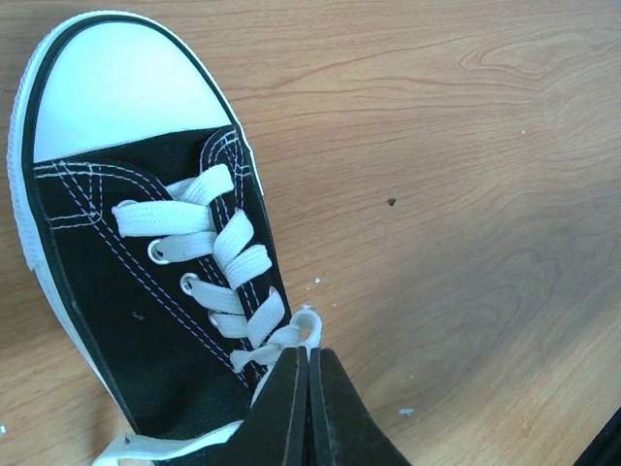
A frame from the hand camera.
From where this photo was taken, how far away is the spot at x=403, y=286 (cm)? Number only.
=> 23.0
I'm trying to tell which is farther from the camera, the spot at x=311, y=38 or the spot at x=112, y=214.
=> spot at x=311, y=38
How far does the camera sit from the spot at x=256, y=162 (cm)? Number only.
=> 19.6
